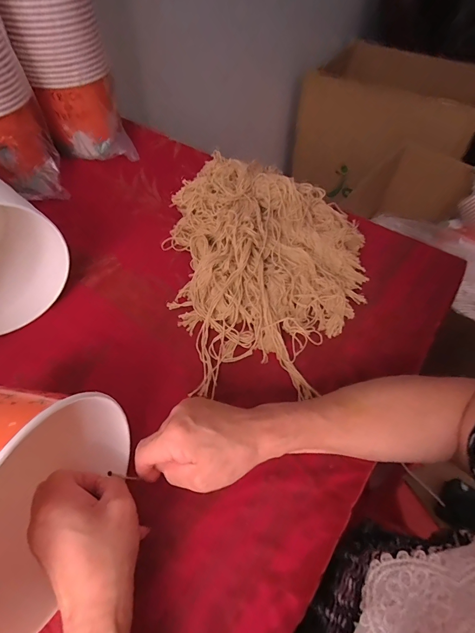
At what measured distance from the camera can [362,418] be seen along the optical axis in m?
0.30

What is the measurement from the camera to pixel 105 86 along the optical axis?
0.60m

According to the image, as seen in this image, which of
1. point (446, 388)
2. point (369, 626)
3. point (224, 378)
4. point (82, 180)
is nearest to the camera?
point (369, 626)

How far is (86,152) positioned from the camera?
642mm

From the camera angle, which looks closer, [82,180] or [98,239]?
[98,239]

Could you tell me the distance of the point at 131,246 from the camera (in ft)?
1.70

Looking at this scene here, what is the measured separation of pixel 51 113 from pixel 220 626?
2.520 ft

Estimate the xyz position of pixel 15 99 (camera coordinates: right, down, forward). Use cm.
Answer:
(-32.7, -31.9, 49.5)

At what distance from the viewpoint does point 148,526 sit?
0.972ft

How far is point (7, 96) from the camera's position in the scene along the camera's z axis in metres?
0.48

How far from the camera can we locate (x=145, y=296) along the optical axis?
1.522ft

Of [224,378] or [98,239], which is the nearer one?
[224,378]

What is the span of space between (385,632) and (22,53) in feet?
2.63

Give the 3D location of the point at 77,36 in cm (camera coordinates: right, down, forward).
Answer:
(-24.4, -42.6, 51.2)

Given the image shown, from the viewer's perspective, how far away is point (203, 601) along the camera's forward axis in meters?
0.27

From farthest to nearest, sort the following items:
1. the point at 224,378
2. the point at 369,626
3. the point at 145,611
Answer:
the point at 224,378
the point at 145,611
the point at 369,626

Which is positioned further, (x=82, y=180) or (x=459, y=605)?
(x=82, y=180)

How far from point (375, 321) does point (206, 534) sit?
0.32 meters

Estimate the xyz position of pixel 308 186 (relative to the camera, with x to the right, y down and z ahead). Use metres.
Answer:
(0.110, -0.201, 0.519)

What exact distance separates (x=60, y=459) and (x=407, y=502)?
25.01 inches

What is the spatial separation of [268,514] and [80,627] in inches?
6.34

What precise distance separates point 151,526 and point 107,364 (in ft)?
0.59

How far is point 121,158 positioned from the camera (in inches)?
26.11
